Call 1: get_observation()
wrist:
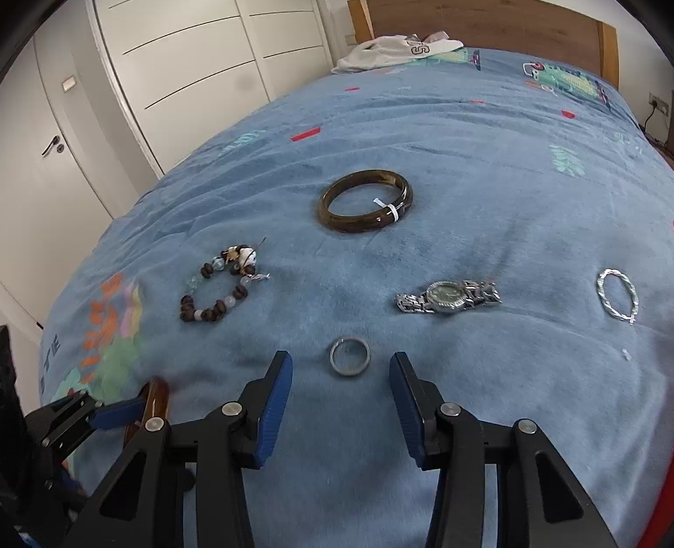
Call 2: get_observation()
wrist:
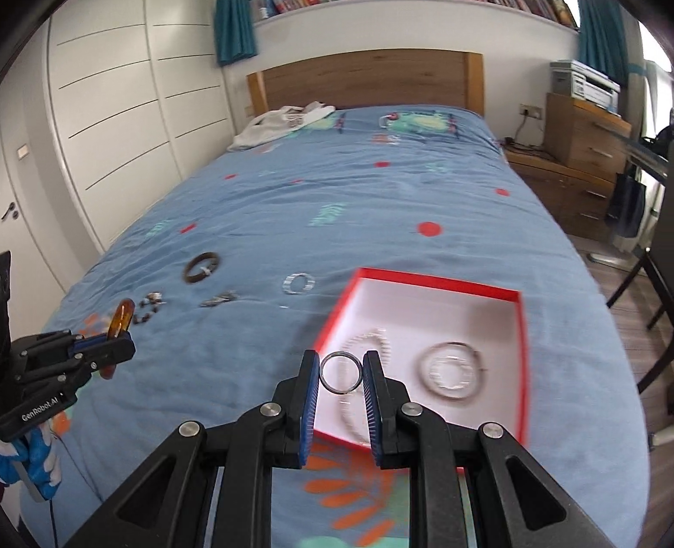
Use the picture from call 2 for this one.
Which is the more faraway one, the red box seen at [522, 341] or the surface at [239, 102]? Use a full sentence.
Of the red box seen at [522, 341] and the surface at [239, 102], the more remote from the camera is the surface at [239, 102].
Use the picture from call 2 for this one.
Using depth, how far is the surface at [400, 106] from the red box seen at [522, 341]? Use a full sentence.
In the real scene, the surface at [400, 106] and the red box seen at [522, 341] are separated by 1.401 metres, point to point.
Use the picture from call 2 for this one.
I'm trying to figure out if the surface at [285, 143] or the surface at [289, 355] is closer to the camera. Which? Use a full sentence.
The surface at [285, 143] and the surface at [289, 355] differ in depth, and the closer of them is the surface at [289, 355].
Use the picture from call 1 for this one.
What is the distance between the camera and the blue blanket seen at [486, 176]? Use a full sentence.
By my estimate, the blue blanket seen at [486, 176] is 0.196 metres from the camera.
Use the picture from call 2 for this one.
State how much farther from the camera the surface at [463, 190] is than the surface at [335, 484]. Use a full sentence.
The distance from the camera to the surface at [463, 190] exceeds that to the surface at [335, 484] by 0.395 metres.
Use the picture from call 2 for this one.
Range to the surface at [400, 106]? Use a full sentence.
The surface at [400, 106] is at a depth of 1.209 metres.
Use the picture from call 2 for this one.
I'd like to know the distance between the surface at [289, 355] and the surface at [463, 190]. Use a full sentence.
distance from the surface at [289, 355] to the surface at [463, 190] is roughly 0.541 metres
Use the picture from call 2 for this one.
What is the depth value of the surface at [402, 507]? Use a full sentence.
In camera coordinates, the surface at [402, 507] has a depth of 0.149 metres.
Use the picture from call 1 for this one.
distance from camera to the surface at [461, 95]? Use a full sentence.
Looking through the camera, the surface at [461, 95] is about 0.404 metres away.
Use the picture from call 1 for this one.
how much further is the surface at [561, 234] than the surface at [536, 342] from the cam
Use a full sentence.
Along the optical axis, the surface at [561, 234] lies beyond the surface at [536, 342] by 0.038 metres.
